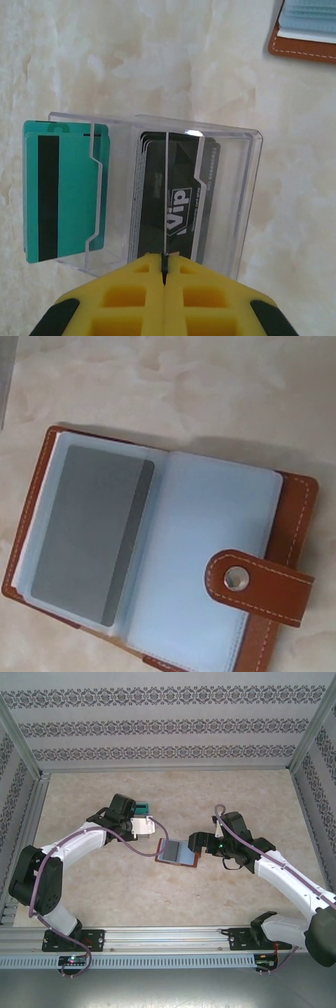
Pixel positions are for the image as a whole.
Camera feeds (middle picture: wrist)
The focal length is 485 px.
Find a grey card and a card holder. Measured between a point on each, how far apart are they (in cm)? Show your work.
Grey card: at (90, 532), depth: about 25.1 cm
Card holder: at (161, 563), depth: about 22.9 cm
Gap in the image plane: about 3.9 cm
Depth gap = 25.1 - 22.9 = 2.2 cm
Distance = sqrt(gap in the image plane^2 + depth gap^2) = sqrt(3.9^2 + 2.2^2) = 4.5 cm
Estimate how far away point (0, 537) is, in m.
0.30
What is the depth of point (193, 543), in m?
0.22
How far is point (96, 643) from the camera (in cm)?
25.6
